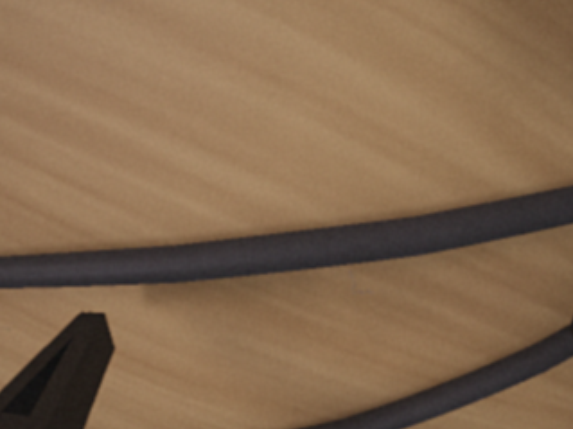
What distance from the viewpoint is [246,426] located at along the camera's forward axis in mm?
101

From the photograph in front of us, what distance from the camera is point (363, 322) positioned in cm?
8.7

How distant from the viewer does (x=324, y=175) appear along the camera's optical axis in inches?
2.97

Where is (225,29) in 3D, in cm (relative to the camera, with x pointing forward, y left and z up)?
(6.6, 0.9, 2.8)

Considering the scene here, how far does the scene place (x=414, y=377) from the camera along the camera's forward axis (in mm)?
93

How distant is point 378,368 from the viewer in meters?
0.092

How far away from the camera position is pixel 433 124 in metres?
0.071

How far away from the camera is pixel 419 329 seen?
0.087 metres

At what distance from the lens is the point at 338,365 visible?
92 mm

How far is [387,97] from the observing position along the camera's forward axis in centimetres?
7.0
